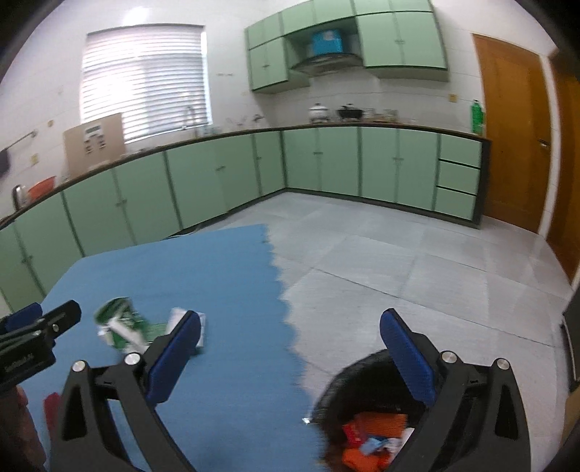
The range from the camera to the black bin at 366,406 is 0.41 m.
The distance between the lens and the carton at 127,327 is 0.18 m.
The carton at 127,327 lies at a distance from the black bin at 366,406 of about 0.51 m.
Between pixel 123,252 and pixel 404,370, the nearer to the camera turns out to be pixel 404,370.
In this photo, of pixel 440,183 and pixel 284,203, the more distant one is pixel 284,203.
